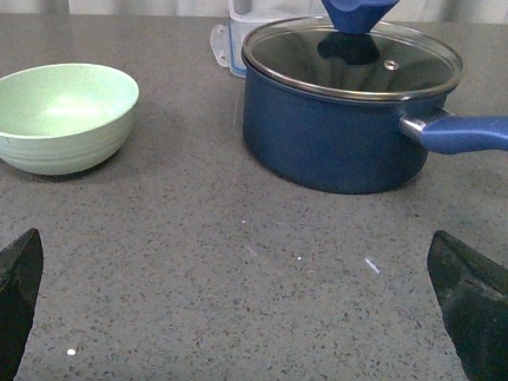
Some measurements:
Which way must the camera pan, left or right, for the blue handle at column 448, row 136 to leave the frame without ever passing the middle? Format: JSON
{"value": "left"}
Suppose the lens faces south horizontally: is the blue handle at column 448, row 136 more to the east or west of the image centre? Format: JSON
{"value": "west"}
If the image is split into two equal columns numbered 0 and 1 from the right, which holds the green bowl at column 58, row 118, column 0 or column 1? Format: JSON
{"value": "column 1"}
